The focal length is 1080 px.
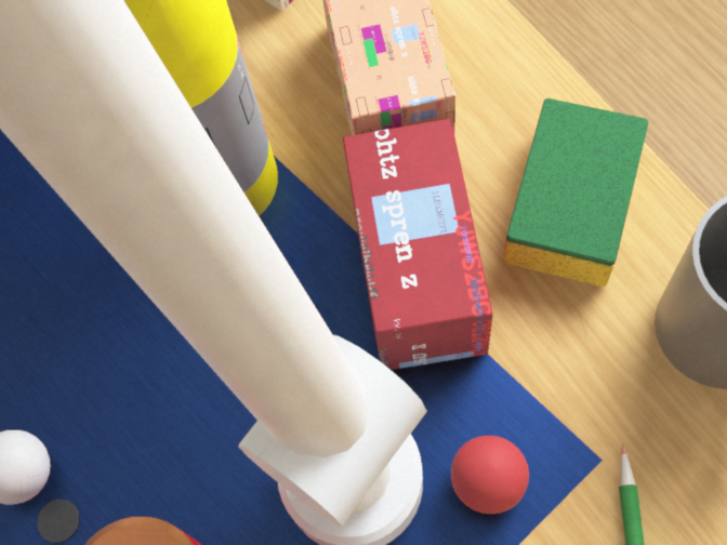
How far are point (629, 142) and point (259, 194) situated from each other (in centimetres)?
22.7

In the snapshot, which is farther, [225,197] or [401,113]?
[401,113]

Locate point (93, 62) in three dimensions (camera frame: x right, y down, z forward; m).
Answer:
(-0.067, -0.053, 0.268)

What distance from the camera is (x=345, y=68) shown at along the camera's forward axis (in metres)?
0.65

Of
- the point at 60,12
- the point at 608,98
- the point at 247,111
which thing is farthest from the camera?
the point at 608,98

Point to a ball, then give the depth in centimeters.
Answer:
(489, 474), 58.5 centimeters

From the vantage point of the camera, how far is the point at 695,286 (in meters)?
0.56

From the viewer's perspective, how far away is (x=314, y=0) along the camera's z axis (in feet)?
2.50

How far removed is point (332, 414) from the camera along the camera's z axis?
1.491 ft

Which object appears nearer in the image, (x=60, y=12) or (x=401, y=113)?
(x=60, y=12)

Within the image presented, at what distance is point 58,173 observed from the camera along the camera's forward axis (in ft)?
0.97

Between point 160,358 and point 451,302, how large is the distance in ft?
0.63

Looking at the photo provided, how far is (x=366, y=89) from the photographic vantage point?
2.099ft

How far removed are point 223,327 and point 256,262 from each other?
2.7cm

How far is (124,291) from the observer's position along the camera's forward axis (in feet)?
2.25

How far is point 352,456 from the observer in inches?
19.01

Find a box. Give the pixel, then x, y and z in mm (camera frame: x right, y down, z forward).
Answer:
[390, 63], at (16, -124, 645)

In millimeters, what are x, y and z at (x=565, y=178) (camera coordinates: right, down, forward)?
(120, -56, 651)

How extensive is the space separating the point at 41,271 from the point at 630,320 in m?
0.37
